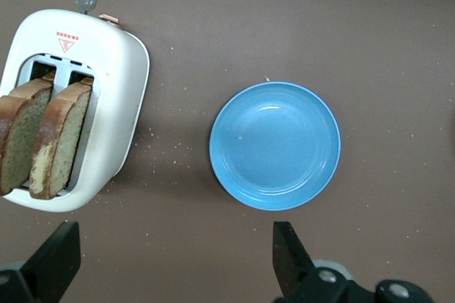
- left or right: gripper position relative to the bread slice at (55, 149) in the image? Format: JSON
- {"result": "right"}
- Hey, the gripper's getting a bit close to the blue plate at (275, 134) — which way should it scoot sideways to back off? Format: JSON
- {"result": "left"}
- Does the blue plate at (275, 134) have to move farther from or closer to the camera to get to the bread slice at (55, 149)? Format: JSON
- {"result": "closer"}
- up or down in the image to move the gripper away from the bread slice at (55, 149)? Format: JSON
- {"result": "down"}
